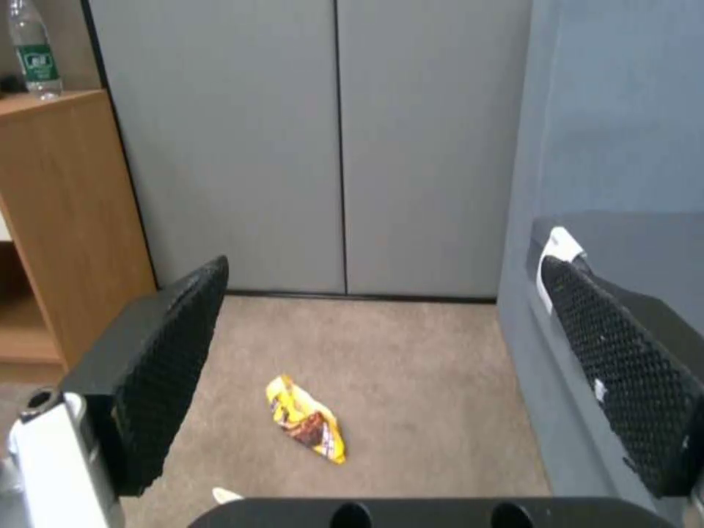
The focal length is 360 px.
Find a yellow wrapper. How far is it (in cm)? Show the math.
Position in the image: (306, 420)
Edges: (266, 388), (344, 450)
Apparent span = √((344 - 266)² + (450 - 388)²) = 100 px
Actual span ≈ 18.8 cm
Depth = focal length × actual span / apparent span = 360 × 18.8 / 100 = 67.7 cm
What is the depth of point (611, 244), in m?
0.463
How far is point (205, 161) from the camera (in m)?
0.893
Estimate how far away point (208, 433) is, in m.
0.675
